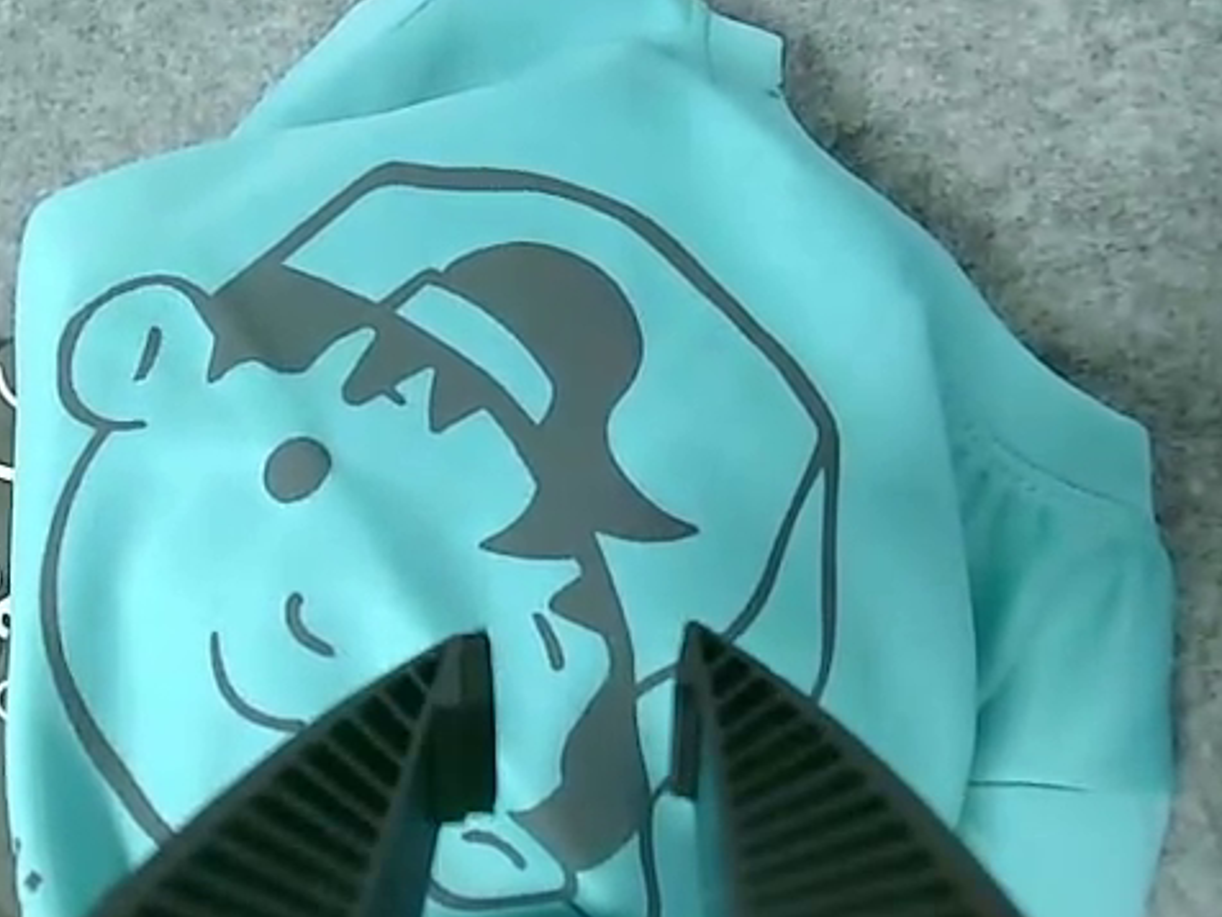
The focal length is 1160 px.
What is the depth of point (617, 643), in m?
0.177
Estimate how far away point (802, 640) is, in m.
0.188
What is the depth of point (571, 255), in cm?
19.8
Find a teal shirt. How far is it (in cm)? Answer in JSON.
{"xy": [522, 340], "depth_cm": 18.9}
